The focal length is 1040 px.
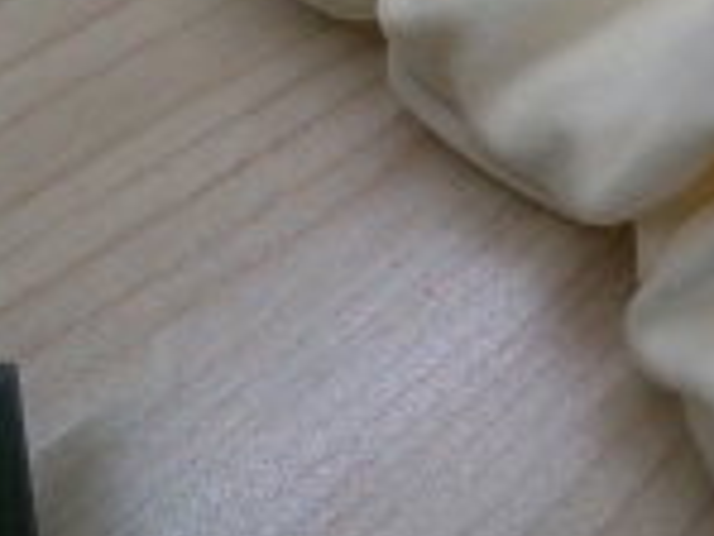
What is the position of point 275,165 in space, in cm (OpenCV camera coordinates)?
(-0.9, -1.1, 11.6)

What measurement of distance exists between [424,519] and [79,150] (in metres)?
0.055

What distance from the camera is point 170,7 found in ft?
0.408

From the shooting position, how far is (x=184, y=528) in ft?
0.330

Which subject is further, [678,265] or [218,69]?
[218,69]

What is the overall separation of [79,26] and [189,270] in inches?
1.34

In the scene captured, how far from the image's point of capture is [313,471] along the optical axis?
10.2 centimetres

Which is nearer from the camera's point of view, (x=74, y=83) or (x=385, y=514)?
(x=385, y=514)

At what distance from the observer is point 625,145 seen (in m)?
0.090

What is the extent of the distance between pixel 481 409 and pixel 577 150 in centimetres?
2.8

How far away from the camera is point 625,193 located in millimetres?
92

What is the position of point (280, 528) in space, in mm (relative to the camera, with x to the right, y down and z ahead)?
(-7, 26, 100)

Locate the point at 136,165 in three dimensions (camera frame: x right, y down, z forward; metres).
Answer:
(-0.024, -0.011, 0.116)

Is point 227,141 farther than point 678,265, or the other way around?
point 227,141

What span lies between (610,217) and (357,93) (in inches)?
1.47

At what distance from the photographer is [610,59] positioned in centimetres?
9.2

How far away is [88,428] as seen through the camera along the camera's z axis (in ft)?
0.344

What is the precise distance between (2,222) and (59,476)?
2.9 centimetres

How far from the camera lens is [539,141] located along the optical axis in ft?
0.310

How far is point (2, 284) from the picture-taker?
11.1cm
